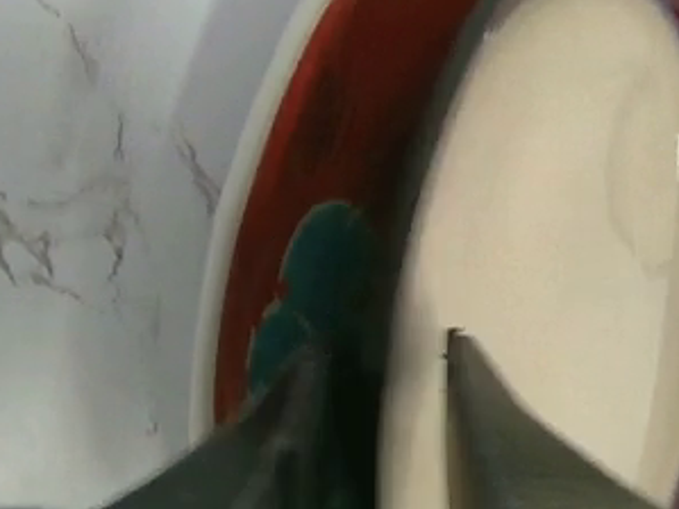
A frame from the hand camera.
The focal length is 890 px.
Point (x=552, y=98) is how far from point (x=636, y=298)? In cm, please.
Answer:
7.2 cm
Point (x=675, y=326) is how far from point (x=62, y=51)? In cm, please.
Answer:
18.8 cm
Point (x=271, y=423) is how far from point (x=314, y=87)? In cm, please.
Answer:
6.3 cm
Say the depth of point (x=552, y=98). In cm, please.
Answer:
19.8 cm
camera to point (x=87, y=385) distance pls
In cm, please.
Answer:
16.2 cm
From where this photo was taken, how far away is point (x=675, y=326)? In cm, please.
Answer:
25.6 cm
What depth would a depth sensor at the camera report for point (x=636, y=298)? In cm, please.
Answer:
24.0 cm
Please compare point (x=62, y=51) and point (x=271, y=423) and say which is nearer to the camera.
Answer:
point (x=271, y=423)
